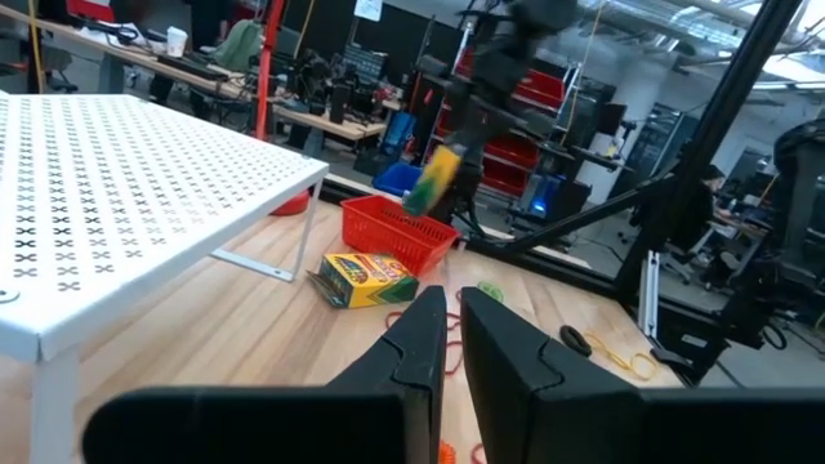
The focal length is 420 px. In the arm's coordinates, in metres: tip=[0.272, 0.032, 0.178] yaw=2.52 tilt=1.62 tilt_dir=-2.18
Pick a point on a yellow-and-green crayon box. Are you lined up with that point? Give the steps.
Yellow-and-green crayon box: pixel (359, 281)
Spot straight below the gripper: below the picture
Error right in the picture ≈ -0.033 m
Error up in the picture ≈ 0.324 m
Picture right, in the arm's axes = (cos(yaw), sin(yaw)) = (cos(2.52), sin(2.52)) = (-0.813, 0.582)
Picture up, in the arm's axes = (-sin(yaw), cos(yaw)) = (-0.582, -0.813)
Move = error right × picture right + error up × picture up = -0.033 × (-0.813, 0.582) + 0.324 × (-0.582, -0.813) = (-0.162, -0.283) m
Target = tip + move = (0.272, 0.032) + (-0.162, -0.283) = (0.110, -0.251) m
Length of the move = √((-0.162)² + (-0.283)²) = 0.326 m
Lined up (within 0.02 m)? 0.326 ≥ 0.02, so no
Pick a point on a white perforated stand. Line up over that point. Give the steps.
White perforated stand: pixel (135, 184)
Spot straight below the gripper: below the picture
Error right in the picture ≈ -0.170 m
Error up in the picture ≈ 0.143 m
Picture right, in the arm's axes = (cos(yaw), sin(yaw)) = (cos(2.52), sin(2.52)) = (-0.813, 0.582)
Picture up, in the arm's axes = (-sin(yaw), cos(yaw)) = (-0.582, -0.813)
Move = error right × picture right + error up × picture up = -0.170 × (-0.813, 0.582) + 0.143 × (-0.582, -0.813) = (0.055, -0.215) m
Target = tip + move = (0.272, 0.032) + (0.055, -0.215) = (0.327, -0.183) m
Length of the move = √(0.055² + (-0.215)²) = 0.222 m
Lined up before moving (within 0.02 m)? 0.222 ≥ 0.02, so no
